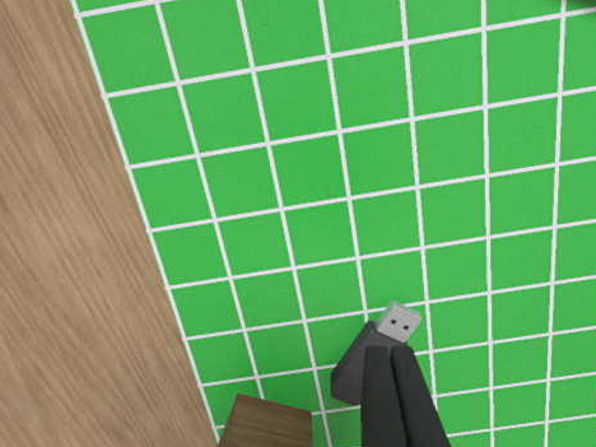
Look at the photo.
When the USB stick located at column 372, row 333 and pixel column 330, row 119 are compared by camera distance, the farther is the USB stick located at column 372, row 333.
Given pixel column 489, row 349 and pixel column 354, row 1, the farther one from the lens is pixel column 489, row 349.
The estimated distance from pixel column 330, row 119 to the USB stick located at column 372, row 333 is 77 mm.
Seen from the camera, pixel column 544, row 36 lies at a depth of 138 mm.
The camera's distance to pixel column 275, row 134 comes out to 150 mm.
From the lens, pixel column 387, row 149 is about 152 mm away.
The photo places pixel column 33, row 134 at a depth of 151 mm.
